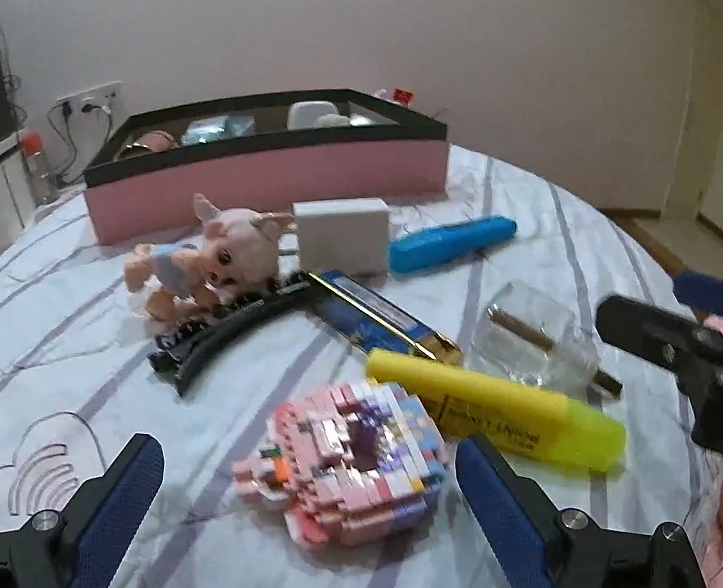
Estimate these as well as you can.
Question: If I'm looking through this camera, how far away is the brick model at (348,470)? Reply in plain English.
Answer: The camera is 100 mm from the brick model at (348,470).

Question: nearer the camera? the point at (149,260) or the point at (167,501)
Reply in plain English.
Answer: the point at (167,501)

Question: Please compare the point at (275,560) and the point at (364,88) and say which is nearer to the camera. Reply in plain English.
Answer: the point at (275,560)

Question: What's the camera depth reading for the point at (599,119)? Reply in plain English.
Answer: Close to 1820 mm.

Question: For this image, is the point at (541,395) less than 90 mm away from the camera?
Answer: Nope.

